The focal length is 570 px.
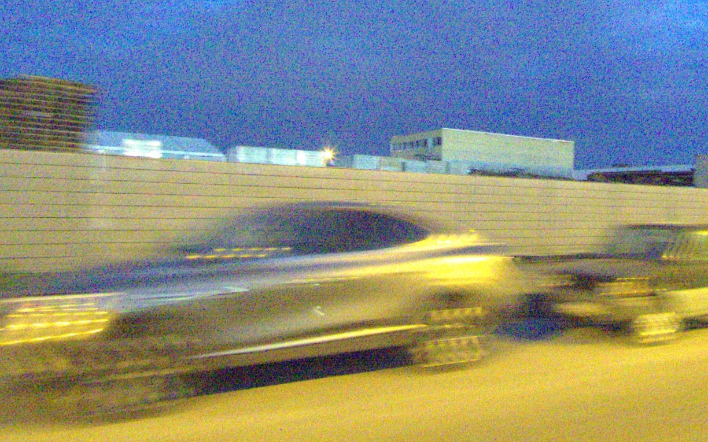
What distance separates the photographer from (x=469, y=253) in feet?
17.9

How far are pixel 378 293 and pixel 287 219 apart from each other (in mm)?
1644

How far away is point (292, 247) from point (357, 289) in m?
0.66

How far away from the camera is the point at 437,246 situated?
529cm

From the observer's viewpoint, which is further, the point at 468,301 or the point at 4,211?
the point at 4,211

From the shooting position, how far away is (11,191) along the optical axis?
9.58 metres

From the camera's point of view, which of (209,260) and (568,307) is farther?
(568,307)

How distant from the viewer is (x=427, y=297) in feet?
17.3

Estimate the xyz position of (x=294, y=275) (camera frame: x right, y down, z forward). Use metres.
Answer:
(-0.46, 0.42, 4.67)

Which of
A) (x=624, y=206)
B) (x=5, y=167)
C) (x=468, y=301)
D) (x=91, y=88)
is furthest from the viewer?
(x=91, y=88)

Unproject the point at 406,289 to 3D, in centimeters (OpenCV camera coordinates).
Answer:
(48, 59, 510)

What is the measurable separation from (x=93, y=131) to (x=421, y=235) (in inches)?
561

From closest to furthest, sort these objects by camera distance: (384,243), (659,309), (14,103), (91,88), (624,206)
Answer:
(384,243) → (659,309) → (624,206) → (14,103) → (91,88)

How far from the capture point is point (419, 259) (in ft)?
16.8

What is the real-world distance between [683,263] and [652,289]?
52cm

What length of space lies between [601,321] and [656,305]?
43.8 inches

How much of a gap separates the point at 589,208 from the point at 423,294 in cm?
1107

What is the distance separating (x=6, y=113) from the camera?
16.0m

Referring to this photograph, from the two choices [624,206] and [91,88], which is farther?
[91,88]

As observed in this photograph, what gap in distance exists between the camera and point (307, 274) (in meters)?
4.71

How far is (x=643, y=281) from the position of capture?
242 inches

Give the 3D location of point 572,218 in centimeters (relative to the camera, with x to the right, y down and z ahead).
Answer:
(577, -6, 1441)

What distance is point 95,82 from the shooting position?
16696 mm
